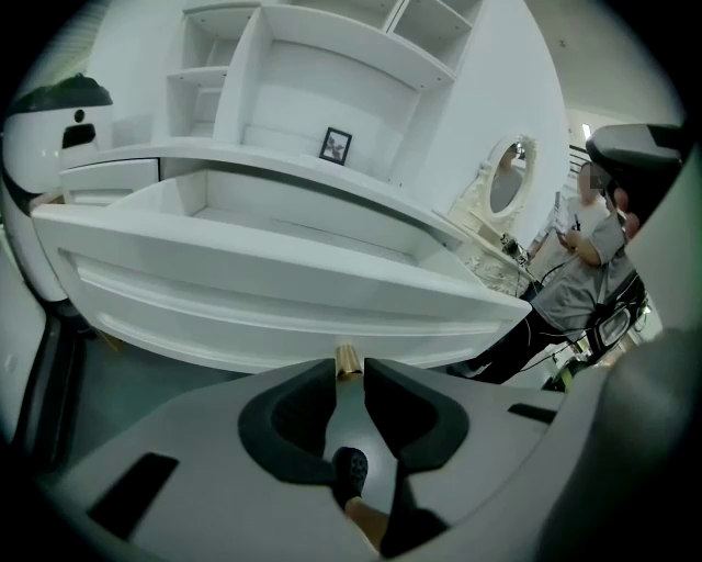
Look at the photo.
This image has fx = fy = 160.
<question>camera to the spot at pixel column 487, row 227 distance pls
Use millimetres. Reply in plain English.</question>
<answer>The camera is separated from the spot at pixel column 487, row 227 by 927 mm.</answer>
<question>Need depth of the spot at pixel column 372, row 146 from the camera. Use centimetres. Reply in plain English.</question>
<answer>The camera sees the spot at pixel column 372, row 146 at a depth of 66.5 cm.</answer>
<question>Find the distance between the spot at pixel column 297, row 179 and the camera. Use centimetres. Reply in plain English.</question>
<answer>The range from the camera to the spot at pixel column 297, row 179 is 29.3 cm.</answer>
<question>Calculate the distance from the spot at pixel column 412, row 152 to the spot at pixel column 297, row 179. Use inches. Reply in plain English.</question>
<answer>The vector from the spot at pixel column 412, row 152 to the spot at pixel column 297, row 179 has a length of 22.9 in.</answer>
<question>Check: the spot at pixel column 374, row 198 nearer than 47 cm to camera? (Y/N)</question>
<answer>Y</answer>
